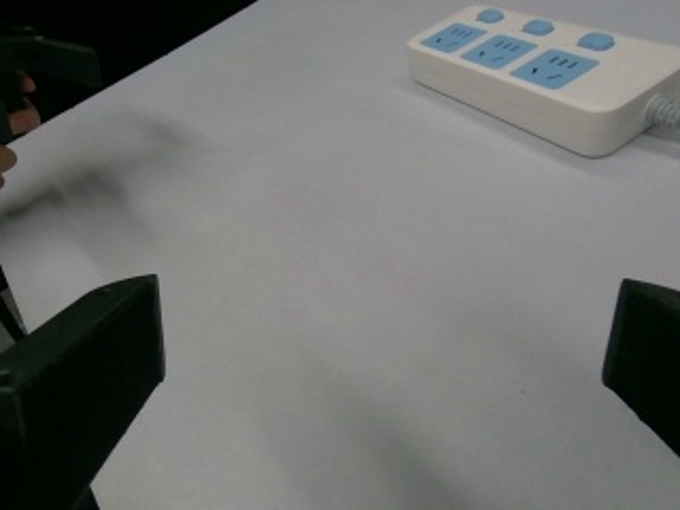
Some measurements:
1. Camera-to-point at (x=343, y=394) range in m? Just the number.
0.194
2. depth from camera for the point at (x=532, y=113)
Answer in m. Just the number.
0.258
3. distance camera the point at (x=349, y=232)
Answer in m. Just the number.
0.258
